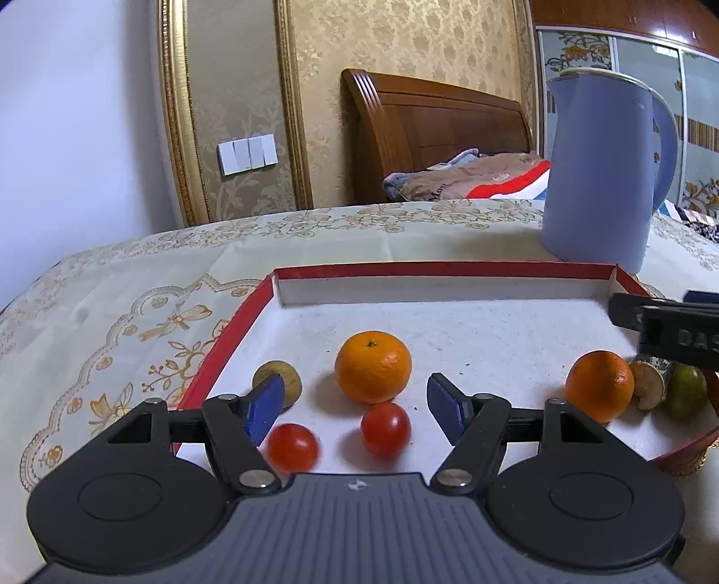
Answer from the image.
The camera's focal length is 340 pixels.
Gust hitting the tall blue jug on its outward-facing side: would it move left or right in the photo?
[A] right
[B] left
[B] left
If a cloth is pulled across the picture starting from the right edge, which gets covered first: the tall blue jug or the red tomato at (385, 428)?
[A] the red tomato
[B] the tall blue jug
[B] the tall blue jug
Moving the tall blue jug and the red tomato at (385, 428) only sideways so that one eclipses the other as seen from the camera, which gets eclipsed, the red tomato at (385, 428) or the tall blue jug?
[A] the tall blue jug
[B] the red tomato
[A] the tall blue jug
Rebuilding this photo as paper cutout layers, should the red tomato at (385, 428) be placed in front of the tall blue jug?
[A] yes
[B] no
[A] yes
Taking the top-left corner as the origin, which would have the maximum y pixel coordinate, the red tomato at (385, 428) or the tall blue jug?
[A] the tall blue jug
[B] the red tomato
[B] the red tomato
